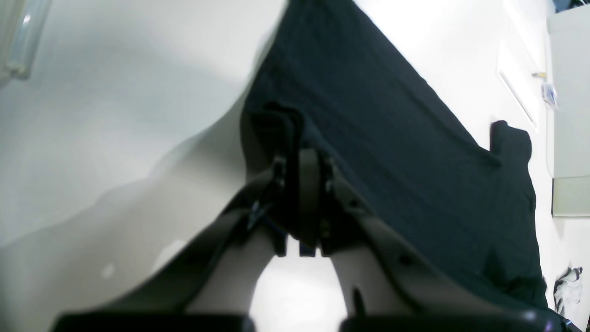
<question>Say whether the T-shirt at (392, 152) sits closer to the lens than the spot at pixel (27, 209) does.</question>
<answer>No.</answer>
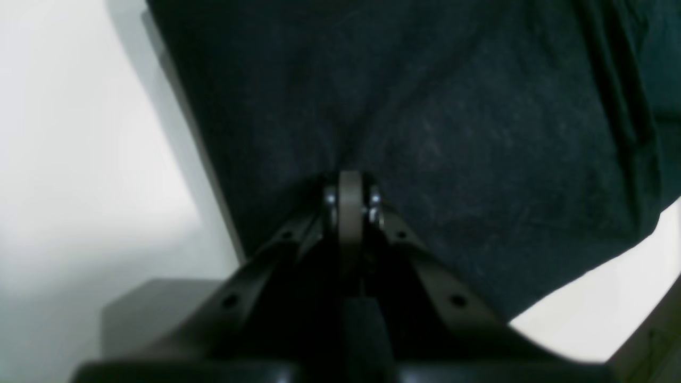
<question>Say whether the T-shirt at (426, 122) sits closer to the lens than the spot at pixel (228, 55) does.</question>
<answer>No.</answer>
